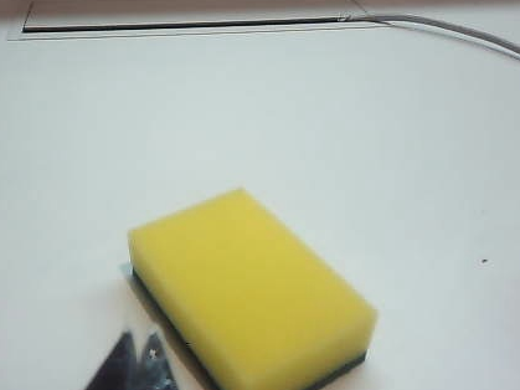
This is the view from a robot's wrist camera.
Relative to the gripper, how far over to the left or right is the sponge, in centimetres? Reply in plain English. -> The left/right displacement of the sponge relative to the tool tip is 3.7 centimeters to the right.
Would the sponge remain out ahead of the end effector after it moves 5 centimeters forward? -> yes
